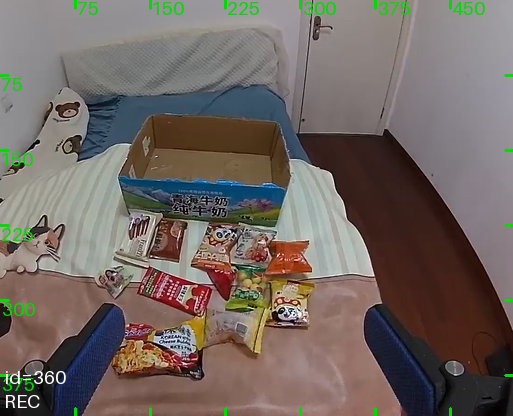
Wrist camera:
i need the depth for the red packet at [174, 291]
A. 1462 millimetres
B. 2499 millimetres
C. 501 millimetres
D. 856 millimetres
C

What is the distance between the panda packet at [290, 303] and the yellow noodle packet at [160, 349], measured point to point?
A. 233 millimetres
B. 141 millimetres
A

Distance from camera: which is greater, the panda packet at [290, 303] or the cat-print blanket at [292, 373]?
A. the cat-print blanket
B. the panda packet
B

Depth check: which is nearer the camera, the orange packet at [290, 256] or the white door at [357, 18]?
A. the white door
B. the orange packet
B

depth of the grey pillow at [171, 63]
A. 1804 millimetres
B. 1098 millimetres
A

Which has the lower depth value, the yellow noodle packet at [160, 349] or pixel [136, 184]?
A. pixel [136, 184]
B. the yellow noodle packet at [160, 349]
B

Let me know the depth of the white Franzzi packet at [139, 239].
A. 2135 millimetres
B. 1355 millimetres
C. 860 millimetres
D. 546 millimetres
D

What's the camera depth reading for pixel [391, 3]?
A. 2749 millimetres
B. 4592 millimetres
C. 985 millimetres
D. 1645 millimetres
D

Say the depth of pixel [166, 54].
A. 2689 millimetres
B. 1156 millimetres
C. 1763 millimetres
C

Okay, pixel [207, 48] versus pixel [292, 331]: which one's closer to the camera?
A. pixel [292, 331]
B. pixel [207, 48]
A

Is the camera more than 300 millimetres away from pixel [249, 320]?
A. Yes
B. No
A

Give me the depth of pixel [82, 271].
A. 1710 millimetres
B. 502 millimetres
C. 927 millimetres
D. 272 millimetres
B

